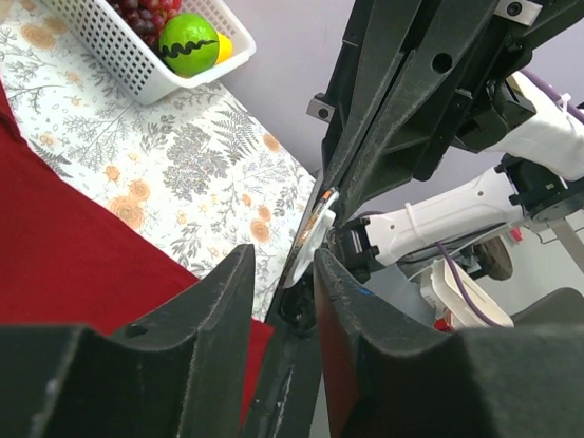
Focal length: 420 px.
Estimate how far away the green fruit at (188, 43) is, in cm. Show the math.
Actual span: about 7.8 cm
Opposite edges: (175, 17), (202, 70)
Span in the image = sqrt((202 - 175)^2 + (70 - 17)^2) = 59 px
Distance from the camera = focal length * actual span / span in the image = 420 * 7.8 / 59 = 55.5 cm
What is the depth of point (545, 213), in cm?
48.1
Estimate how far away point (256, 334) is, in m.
0.549
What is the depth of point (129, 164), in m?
0.543
